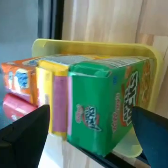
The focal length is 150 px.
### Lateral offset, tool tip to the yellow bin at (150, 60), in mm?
right by 74 millimetres

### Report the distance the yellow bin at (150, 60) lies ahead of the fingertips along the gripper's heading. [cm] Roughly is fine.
8 centimetres

